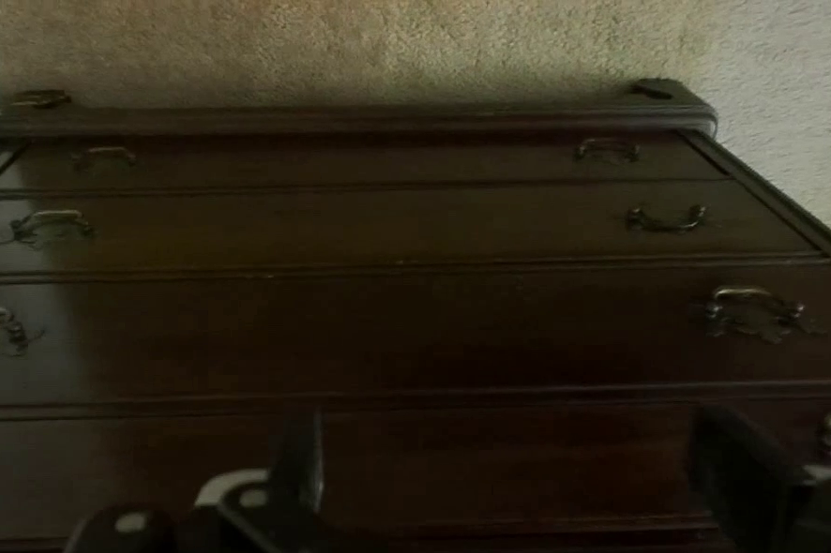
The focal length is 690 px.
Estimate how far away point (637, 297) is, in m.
0.530
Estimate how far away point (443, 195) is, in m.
0.695
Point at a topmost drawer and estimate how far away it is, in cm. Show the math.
Pixel: (321, 160)
Edge pixels: (8, 166), (700, 155)
Span in pixels = sqrt((700 - 8)**2 + (166 - 155)**2) = 692 px
Physical span ~ 77.6 cm
Distance = focal length * physical span / span in pixels = 690 * 77.6 / 692 = 77.4 cm
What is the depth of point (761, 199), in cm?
67.8
